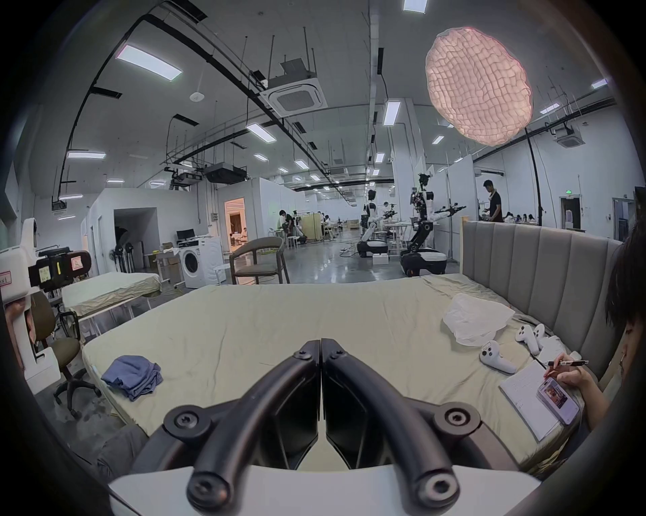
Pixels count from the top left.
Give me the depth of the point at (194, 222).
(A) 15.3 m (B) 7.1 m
B
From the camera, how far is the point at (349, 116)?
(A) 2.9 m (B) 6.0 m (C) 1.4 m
B
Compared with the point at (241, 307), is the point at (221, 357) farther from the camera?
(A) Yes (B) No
B
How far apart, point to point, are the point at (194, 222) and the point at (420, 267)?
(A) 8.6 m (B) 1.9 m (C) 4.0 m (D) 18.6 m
A
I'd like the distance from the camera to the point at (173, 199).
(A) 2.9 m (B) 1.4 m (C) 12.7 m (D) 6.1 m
D
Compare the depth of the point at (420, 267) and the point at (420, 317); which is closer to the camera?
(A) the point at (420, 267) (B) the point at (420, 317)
B
